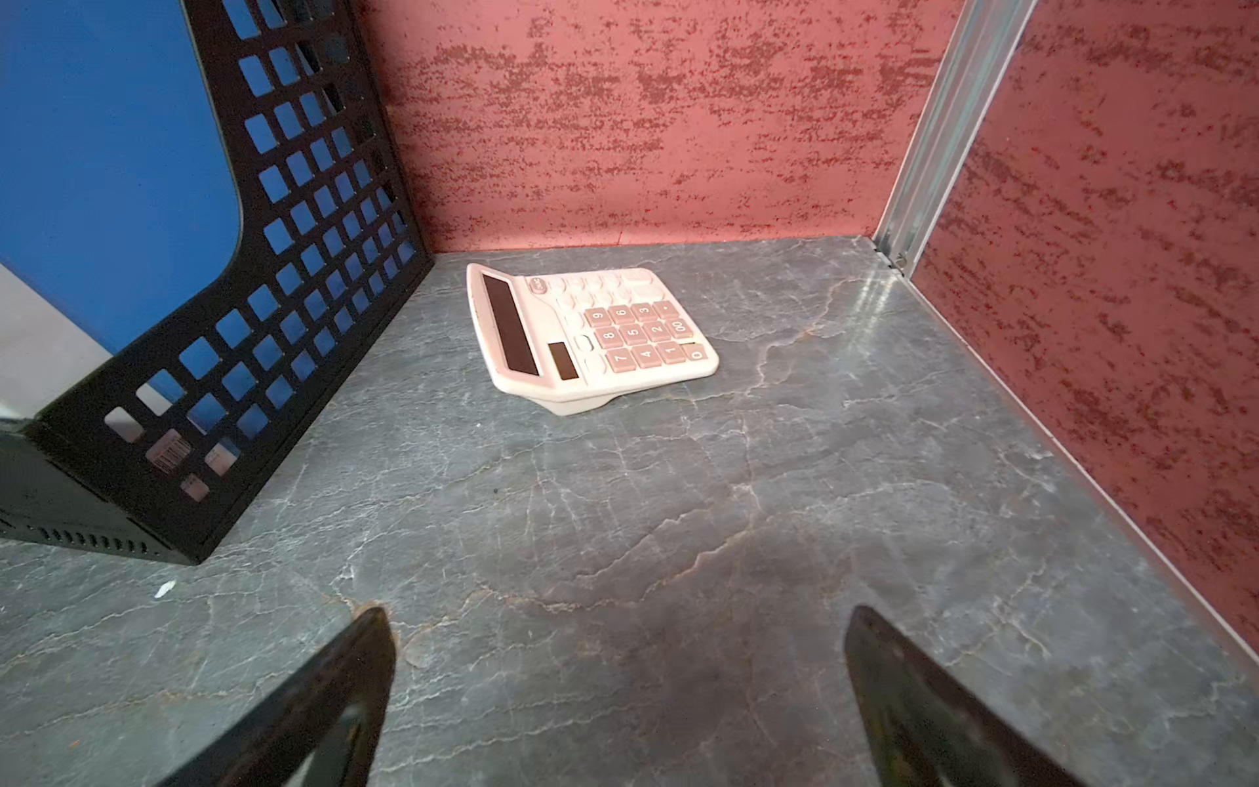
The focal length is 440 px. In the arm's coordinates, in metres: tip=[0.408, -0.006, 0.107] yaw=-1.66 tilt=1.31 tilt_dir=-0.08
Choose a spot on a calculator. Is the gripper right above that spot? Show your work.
Calculator: at (587, 337)
Going straight down, the gripper lands at: (632, 752)
Gap right in the picture ≈ -0.027 m
Gap up in the picture ≈ 0.194 m
Picture right, in the arm's axes = (cos(yaw), sin(yaw)) = (cos(-1.66), sin(-1.66)) = (-0.089, -0.996)
Picture up, in the arm's axes = (-sin(yaw), cos(yaw)) = (0.996, -0.089)
Move = gap right * picture right + gap up * picture up = -0.027 * (-0.089, -0.996) + 0.194 * (0.996, -0.089) = (0.196, 0.010) m
Target = tip + move = (0.408, -0.006) + (0.196, 0.010) = (0.604, 0.004) m
Distance to move = sqrt(0.196^2 + 0.010^2) = 0.196 m
Lined up (within 0.02 m)? 0.196 >= 0.02, so no
